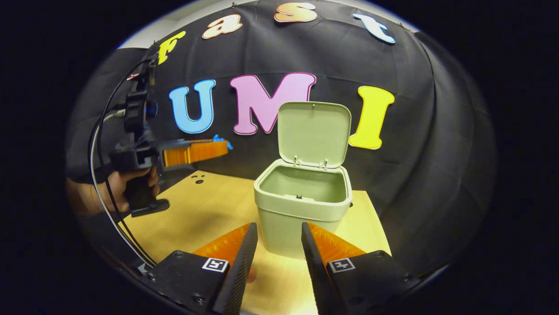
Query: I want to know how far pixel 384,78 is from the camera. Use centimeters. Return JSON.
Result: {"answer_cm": 38.3}
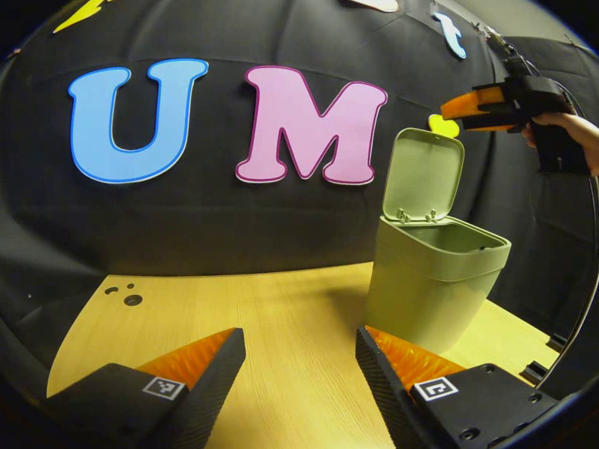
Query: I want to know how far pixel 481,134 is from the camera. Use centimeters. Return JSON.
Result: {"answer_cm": 66.6}
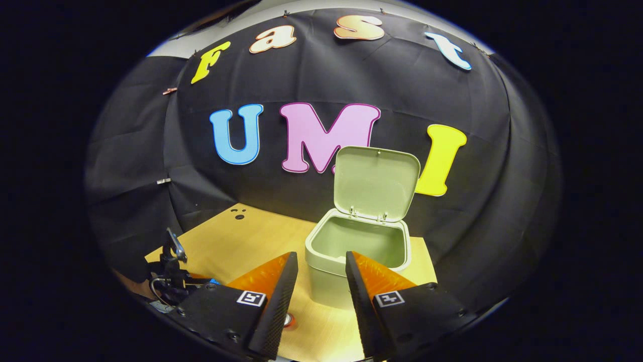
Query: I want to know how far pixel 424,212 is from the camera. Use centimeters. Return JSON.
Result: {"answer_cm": 56.5}
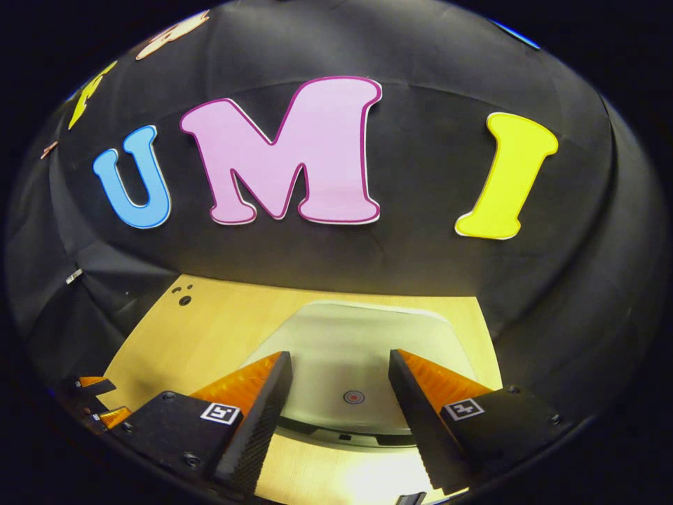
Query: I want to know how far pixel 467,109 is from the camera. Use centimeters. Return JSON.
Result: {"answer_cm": 22.6}
